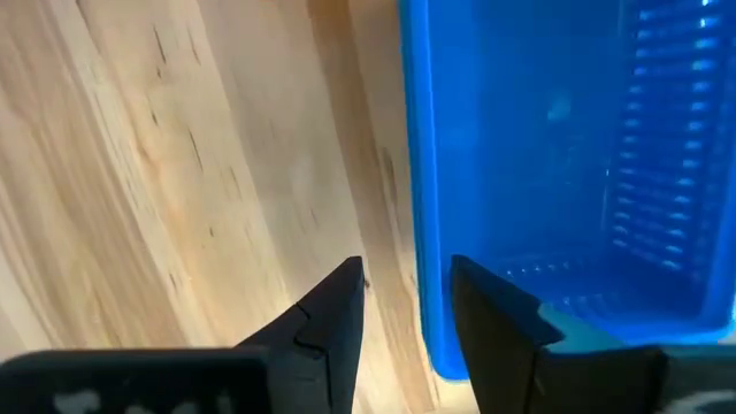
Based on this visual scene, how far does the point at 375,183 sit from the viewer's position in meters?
0.183

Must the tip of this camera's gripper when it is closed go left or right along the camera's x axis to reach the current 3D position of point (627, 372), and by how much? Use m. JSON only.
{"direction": "right", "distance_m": 0.018}

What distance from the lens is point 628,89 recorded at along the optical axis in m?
0.178

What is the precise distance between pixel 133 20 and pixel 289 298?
143 millimetres

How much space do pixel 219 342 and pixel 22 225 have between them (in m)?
0.106

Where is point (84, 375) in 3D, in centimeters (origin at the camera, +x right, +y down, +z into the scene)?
(-2.7, 1.6, 3.4)

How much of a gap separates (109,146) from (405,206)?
139mm

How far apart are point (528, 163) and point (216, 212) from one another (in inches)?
6.08

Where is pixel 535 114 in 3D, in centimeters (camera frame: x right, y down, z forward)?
(7.8, -4.5, 17.7)

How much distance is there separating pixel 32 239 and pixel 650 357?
9.12 inches

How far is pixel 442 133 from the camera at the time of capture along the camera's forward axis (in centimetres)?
17.6

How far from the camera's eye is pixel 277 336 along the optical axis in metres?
0.061

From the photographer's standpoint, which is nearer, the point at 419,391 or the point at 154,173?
the point at 154,173

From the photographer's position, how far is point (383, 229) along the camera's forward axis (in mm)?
190

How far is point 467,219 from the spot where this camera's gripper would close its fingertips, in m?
0.090

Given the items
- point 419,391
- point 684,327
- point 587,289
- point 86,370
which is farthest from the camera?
point 419,391

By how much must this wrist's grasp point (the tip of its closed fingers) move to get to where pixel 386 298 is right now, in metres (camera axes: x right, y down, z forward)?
(-0.003, 0.030, 0.092)

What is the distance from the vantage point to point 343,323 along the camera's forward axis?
0.222 ft

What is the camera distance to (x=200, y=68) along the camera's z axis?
6.31 inches

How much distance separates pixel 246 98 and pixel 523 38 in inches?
4.99

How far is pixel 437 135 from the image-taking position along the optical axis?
0.578 feet

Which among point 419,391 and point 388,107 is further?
point 419,391

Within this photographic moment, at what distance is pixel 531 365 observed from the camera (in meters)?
0.062

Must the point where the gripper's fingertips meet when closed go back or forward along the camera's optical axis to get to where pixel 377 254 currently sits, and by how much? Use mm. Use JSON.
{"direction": "forward", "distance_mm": 84}

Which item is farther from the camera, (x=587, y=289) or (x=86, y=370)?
(x=587, y=289)

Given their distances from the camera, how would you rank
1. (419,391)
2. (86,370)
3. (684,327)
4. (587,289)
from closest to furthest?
(86,370)
(684,327)
(587,289)
(419,391)

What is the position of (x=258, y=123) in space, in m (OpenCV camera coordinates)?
(-0.052, -0.039, 0.169)
